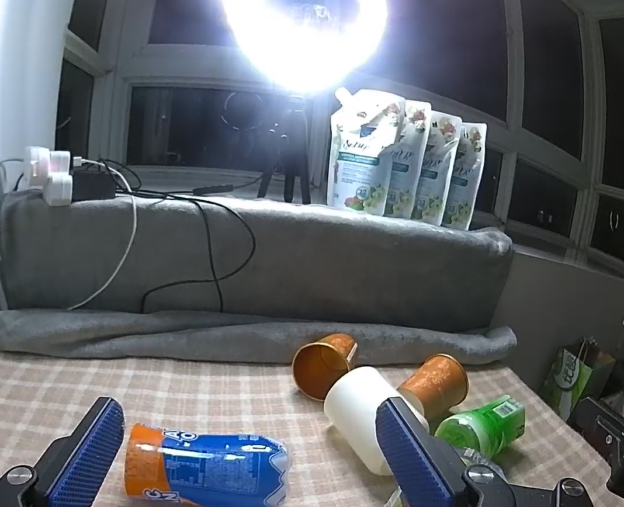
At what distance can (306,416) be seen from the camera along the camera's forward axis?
1.191ft

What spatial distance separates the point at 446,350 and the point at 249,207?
1.147 ft

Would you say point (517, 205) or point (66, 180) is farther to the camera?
point (517, 205)

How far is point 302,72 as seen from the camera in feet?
1.661

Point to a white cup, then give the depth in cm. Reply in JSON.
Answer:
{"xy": [360, 415], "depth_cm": 30.2}

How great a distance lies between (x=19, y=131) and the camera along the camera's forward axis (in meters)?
0.446

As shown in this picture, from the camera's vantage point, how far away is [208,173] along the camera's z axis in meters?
1.165

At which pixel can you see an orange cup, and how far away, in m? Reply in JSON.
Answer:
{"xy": [436, 382], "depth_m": 0.368}

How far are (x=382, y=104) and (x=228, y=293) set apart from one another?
39.9 cm

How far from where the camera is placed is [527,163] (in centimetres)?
143.0

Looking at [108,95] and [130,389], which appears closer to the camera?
[130,389]

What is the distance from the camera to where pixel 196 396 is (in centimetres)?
35.8

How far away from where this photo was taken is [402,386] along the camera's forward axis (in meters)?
0.369

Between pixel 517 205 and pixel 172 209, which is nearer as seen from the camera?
pixel 172 209

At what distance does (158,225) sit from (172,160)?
0.817 m

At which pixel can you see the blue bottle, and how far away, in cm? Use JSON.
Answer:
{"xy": [205, 467], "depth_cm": 20.8}

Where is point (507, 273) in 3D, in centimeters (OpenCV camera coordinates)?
(35.0, 2.3, 57.4)

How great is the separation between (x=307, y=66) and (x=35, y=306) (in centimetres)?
53.8

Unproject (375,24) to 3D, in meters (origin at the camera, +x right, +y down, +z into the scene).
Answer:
(0.121, -0.380, 0.504)

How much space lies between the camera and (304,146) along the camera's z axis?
53.4 centimetres
